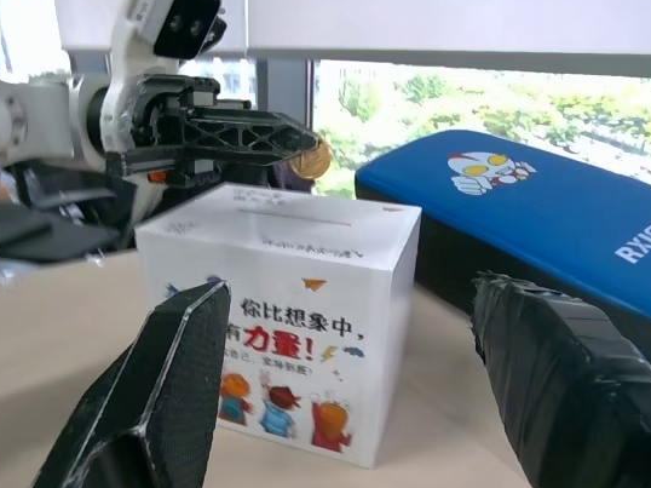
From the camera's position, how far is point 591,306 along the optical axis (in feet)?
0.260

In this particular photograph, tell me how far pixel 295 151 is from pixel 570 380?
210 millimetres

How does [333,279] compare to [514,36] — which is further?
[514,36]

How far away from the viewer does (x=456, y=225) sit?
0.442 metres

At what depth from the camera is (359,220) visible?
326mm

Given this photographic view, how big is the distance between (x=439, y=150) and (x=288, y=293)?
32.7 centimetres

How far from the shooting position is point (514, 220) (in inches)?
16.16

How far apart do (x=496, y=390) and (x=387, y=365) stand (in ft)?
0.679

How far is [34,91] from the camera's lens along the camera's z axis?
0.282 m

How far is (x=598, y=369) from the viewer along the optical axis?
0.065 meters

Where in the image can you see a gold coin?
(311, 158)

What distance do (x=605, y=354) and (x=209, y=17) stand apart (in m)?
0.265

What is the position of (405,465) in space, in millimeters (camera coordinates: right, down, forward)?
(52, 145, 311)

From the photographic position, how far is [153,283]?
311 millimetres

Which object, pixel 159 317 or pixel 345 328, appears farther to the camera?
pixel 345 328

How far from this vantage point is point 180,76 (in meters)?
0.275

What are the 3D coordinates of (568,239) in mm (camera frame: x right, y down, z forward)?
(188, -3, 383)

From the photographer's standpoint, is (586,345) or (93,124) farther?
(93,124)
